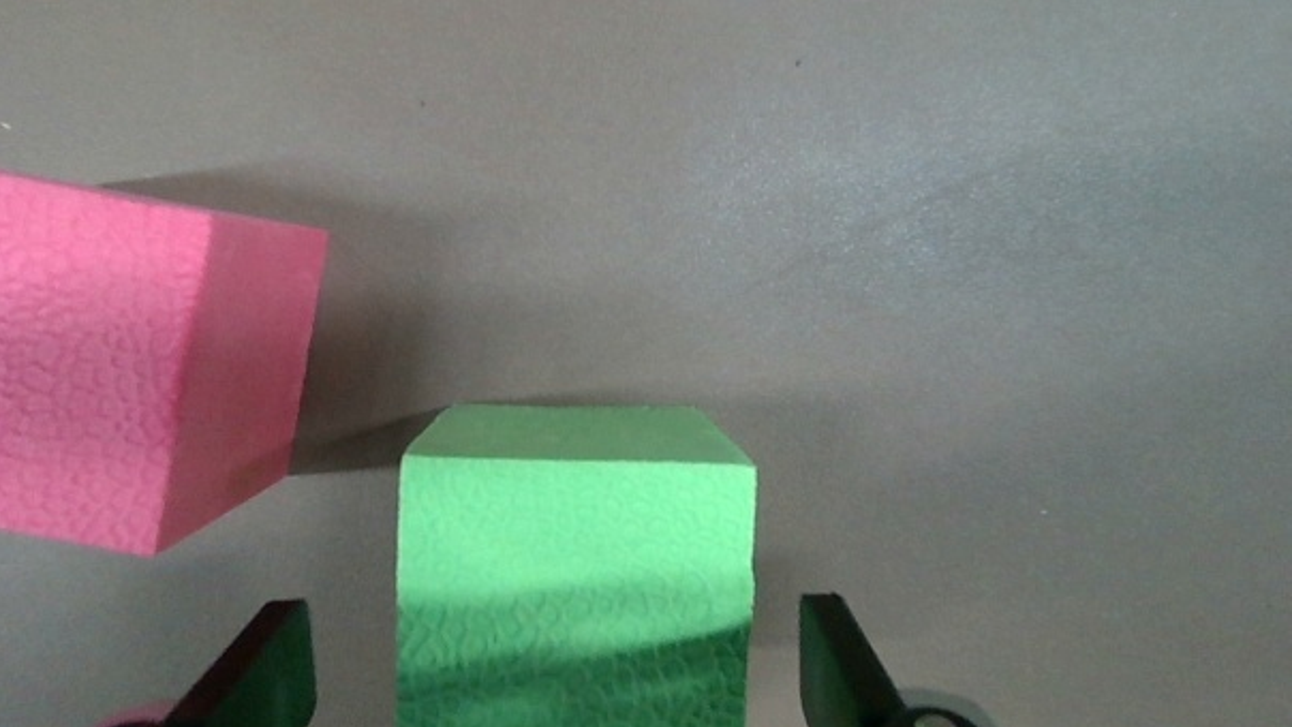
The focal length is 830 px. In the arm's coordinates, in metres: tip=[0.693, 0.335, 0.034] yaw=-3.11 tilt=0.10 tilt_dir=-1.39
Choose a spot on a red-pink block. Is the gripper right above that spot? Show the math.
Red-pink block: pixel (105, 360)
Spot straight below the gripper: (557, 610)
Offset right in the picture ~ -0.073 m
Offset up in the picture ~ 0.052 m
Picture right, in the arm's axes = (cos(yaw), sin(yaw)) = (cos(-3.11), sin(-3.11)) = (-1.000, -0.032)
Picture up, in the arm's axes = (-sin(yaw), cos(yaw)) = (0.032, -1.000)
Move = offset right * picture right + offset up * picture up = -0.073 * (-1.000, -0.032) + 0.052 * (0.032, -1.000) = (0.075, -0.050) m
New position = tip + move = (0.693, 0.335) + (0.075, -0.050) = (0.768, 0.285) m
Length of the move = sqrt(0.075**2 + (-0.050)**2) = 0.090 m
Lined up (within 0.02 m)? 0.090 >= 0.02, so no
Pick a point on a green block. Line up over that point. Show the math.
Green block: pixel (572, 616)
Spot straight below the gripper: (557, 610)
Offset right in the picture ~ 0.004 m
Offset up in the picture ~ 0.007 m
Picture right, in the arm's axes = (cos(yaw), sin(yaw)) = (cos(-3.11), sin(-3.11)) = (-1.000, -0.032)
Picture up, in the arm's axes = (-sin(yaw), cos(yaw)) = (0.032, -1.000)
Move = offset right * picture right + offset up * picture up = 0.004 * (-1.000, -0.032) + 0.007 * (0.032, -1.000) = (-0.004, -0.007) m
New position = tip + move = (0.693, 0.335) + (-0.004, -0.007) = (0.689, 0.328) m
Length of the move = sqrt((-0.004)**2 + (-0.007)**2) = 0.008 m
Already lined up (within 0.02 m)? 0.008 < 0.02, so yes
